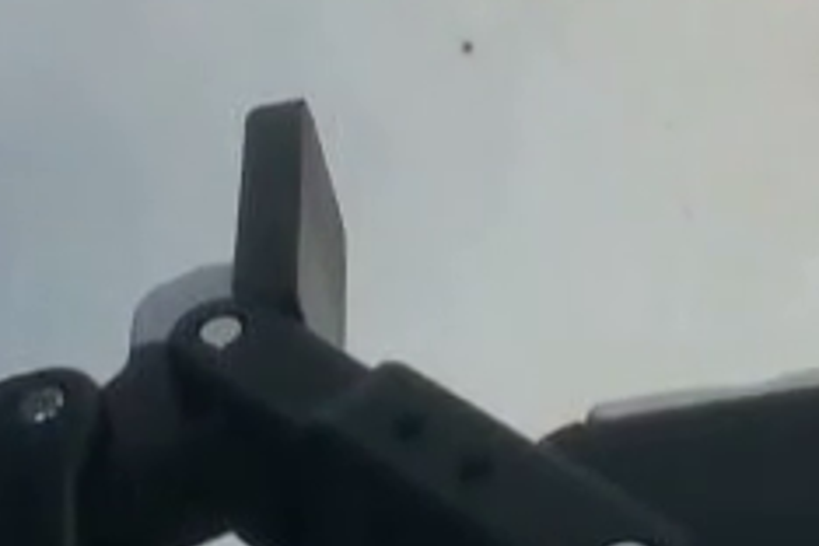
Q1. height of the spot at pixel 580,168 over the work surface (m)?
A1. 0.000 meters

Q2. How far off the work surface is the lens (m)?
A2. 0.348 meters

